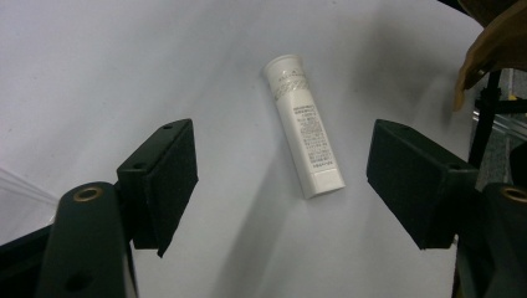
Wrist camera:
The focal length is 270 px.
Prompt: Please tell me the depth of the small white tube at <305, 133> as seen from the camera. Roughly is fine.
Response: About 15 centimeters.

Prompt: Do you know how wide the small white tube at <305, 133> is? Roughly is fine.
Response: 2 centimeters wide.

